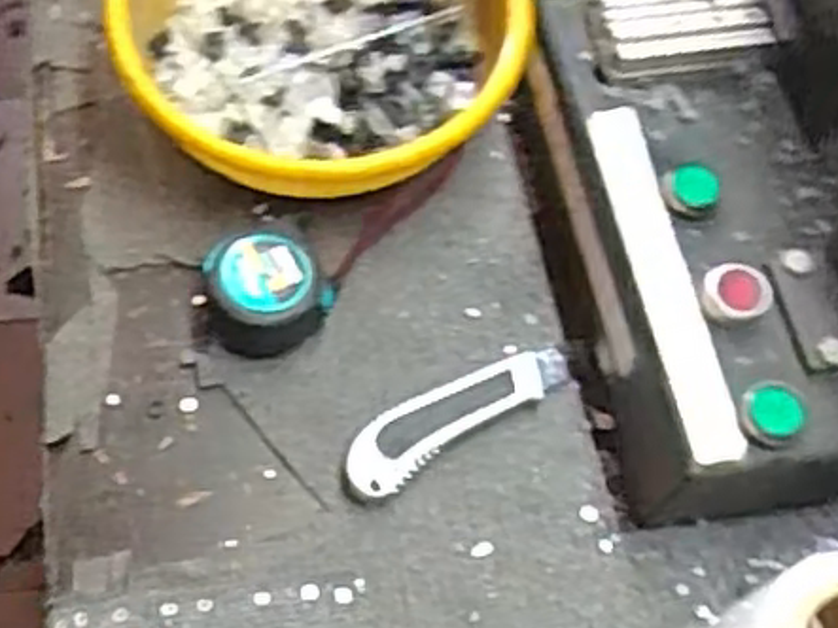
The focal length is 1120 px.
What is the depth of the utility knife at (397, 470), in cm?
58.6
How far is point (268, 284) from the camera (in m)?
0.579
